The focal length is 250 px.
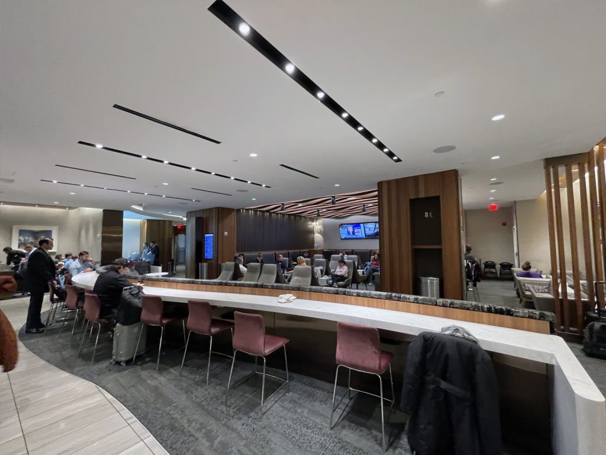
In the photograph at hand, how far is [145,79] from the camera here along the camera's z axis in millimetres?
2129

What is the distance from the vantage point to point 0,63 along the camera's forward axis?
1.88 meters

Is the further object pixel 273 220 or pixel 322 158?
pixel 273 220

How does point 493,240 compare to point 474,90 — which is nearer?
point 474,90

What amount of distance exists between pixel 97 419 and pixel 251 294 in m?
1.77

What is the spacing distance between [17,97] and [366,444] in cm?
429

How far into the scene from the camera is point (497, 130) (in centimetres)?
315

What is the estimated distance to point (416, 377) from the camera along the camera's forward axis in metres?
1.53

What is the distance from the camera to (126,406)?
237cm

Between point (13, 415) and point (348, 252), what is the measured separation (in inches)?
454

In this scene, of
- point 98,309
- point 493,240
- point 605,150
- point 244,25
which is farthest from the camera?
point 493,240

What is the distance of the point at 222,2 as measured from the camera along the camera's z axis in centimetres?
146

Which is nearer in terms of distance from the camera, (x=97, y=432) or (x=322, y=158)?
(x=97, y=432)

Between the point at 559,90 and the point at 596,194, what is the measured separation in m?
2.91

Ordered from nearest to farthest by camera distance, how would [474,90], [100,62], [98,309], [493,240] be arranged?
[100,62], [474,90], [98,309], [493,240]

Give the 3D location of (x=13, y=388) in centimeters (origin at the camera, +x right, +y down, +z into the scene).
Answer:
(-318, 176, 271)

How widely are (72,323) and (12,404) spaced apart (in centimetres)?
311

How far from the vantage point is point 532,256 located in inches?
331

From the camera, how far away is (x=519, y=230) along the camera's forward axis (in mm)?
8758

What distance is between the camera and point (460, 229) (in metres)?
4.78

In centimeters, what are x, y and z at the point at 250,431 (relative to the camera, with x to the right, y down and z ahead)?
(-43, 168, 204)

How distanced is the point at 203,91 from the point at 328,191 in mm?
5131

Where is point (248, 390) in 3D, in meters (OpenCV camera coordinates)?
(-0.58, 1.72, 2.61)
